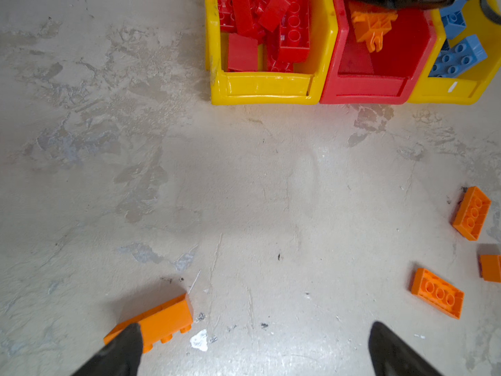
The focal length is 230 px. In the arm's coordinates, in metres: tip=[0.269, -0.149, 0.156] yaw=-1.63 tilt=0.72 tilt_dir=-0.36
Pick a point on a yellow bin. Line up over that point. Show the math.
Yellow bin: at (237, 88)
Where the gripper would land: (221, 286)
Error right in the picture ≈ 0.005 m
Error up in the picture ≈ 0.176 m
Picture right, in the arm's axes = (cos(yaw), sin(yaw)) = (cos(-1.63), sin(-1.63)) = (-0.059, -0.998)
Picture up, in the arm's axes = (-sin(yaw), cos(yaw)) = (0.998, -0.059)
Move = error right * picture right + error up * picture up = 0.005 * (-0.059, -0.998) + 0.176 * (0.998, -0.059) = (0.175, -0.015) m
New position = tip + move = (0.269, -0.149) + (0.175, -0.015) = (0.444, -0.164) m
Length of the move = sqrt(0.175^2 + (-0.015)^2) = 0.176 m
Lined up to begin with (within 0.02 m)? 0.176 >= 0.02, so no
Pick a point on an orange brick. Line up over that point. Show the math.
Orange brick: at (434, 290)
Where the gripper would land: (221, 286)
Error right in the picture ≈ 0.250 m
Error up in the picture ≈ -0.011 m
Picture right, in the arm's axes = (cos(yaw), sin(yaw)) = (cos(-1.63), sin(-1.63)) = (-0.059, -0.998)
Picture up, in the arm's axes = (-sin(yaw), cos(yaw)) = (0.998, -0.059)
Move = error right * picture right + error up * picture up = 0.250 * (-0.059, -0.998) + (-0.011) * (0.998, -0.059) = (-0.026, -0.249) m
New position = tip + move = (0.269, -0.149) + (-0.026, -0.249) = (0.243, -0.398) m
Length of the move = sqrt((-0.026)^2 + (-0.249)^2) = 0.250 m
Lined up to begin with (within 0.02 m)? 0.250 >= 0.02, so no
